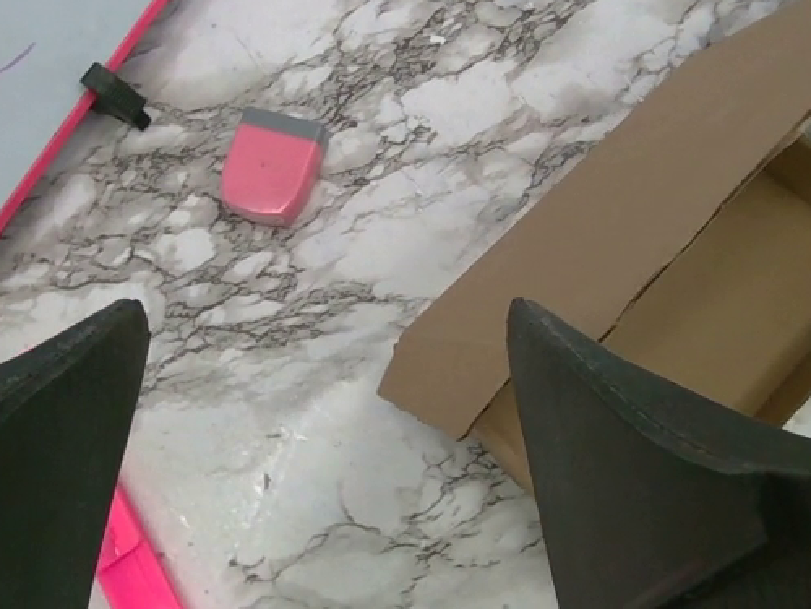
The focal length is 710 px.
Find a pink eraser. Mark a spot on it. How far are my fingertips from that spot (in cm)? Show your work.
Where the fingertips would meet: pixel (324, 316), depth ≈ 14.9 cm
Pink eraser: pixel (278, 146), depth ≈ 34.1 cm
Ahead = object depth − fingertip depth = 34.1 − 14.9 = 19.2 cm
Right of the fingertips ≈ -3.2 cm
Down from the fingertips ≈ -5.8 cm
Straight-line distance = √(ahead² + right² + down²) = √(19.2² + (-3.2)² + (-5.8)²) = 20.3 cm
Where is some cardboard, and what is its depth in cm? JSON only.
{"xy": [755, 285], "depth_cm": 32.2}
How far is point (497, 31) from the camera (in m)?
0.382
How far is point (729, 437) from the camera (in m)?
0.076
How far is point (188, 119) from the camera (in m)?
0.374
